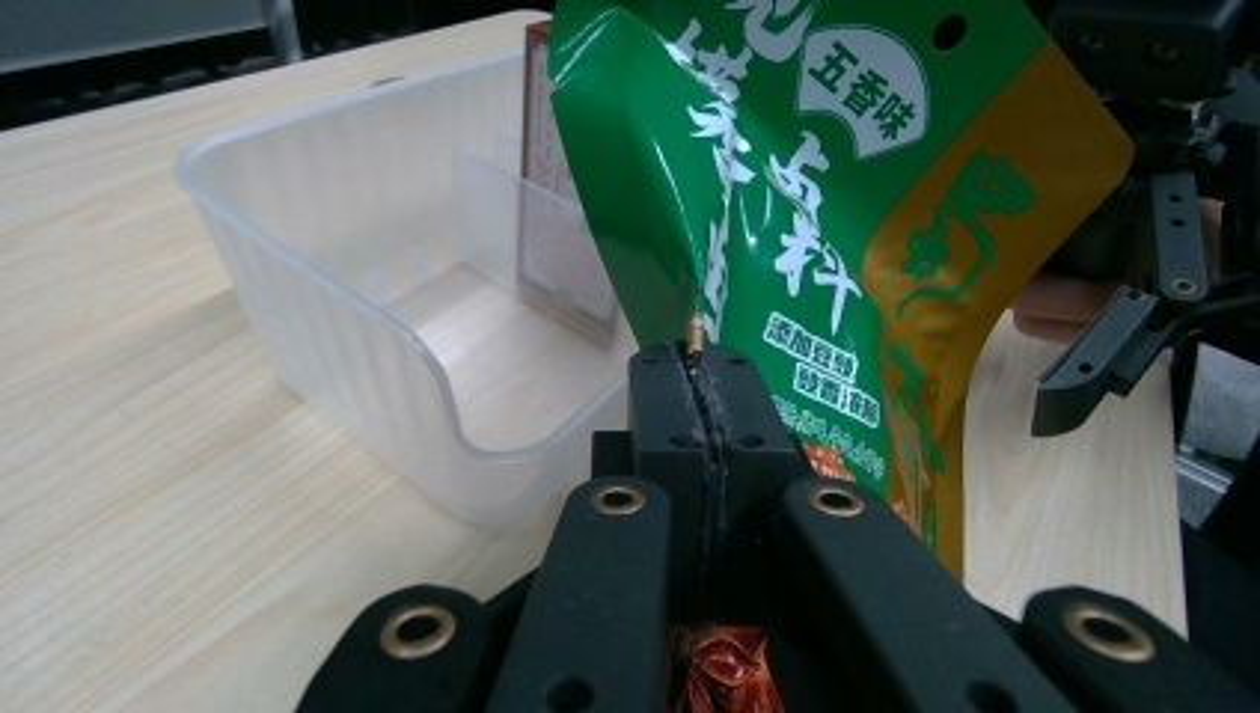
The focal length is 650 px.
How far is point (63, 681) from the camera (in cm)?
17.3
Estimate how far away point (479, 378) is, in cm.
27.4
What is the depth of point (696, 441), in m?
0.081
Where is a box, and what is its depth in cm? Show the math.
Position in the image: (364, 197)
Opposite edges: (343, 102), (510, 521)
Apparent span = sqrt((510 - 343)**2 + (521 - 102)**2) = 451 px
Actual span ~ 16.7 cm
Distance from the camera = focal length * actual span / apparent span = 650 * 16.7 / 451 = 24.1 cm
